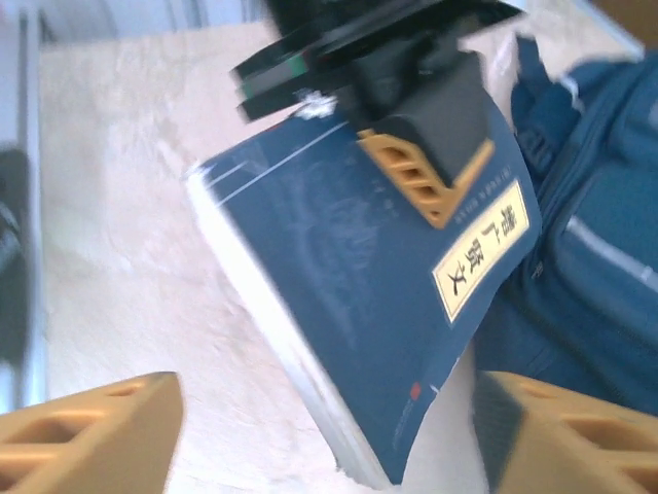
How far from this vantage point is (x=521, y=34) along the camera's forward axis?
0.53 metres

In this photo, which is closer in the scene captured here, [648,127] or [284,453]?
[284,453]

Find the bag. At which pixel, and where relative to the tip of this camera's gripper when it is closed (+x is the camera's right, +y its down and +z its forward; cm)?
(596, 227), offset (19.6, -4.6, 19.8)

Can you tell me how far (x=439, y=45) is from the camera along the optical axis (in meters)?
0.15

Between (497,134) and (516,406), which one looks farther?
(497,134)

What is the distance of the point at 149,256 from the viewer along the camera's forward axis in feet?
1.05

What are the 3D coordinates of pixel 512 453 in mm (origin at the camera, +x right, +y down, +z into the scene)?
(36, 40, 77)

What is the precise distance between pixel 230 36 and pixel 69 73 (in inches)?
7.06

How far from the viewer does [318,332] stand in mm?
128

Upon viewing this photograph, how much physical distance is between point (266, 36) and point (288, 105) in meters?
0.39

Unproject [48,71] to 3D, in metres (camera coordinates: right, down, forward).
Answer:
(-0.291, -0.181, 0.421)

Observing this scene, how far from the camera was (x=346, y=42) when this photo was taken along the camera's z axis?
0.12 meters

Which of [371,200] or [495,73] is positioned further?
[495,73]

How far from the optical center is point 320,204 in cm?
13.3

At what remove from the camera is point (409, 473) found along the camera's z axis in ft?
0.85

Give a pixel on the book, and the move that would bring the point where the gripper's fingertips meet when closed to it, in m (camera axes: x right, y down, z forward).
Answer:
[360, 310], offset (0.011, -0.010, 0.051)

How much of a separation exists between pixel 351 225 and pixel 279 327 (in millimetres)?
45

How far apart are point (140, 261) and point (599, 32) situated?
64.8 centimetres

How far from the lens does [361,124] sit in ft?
0.45
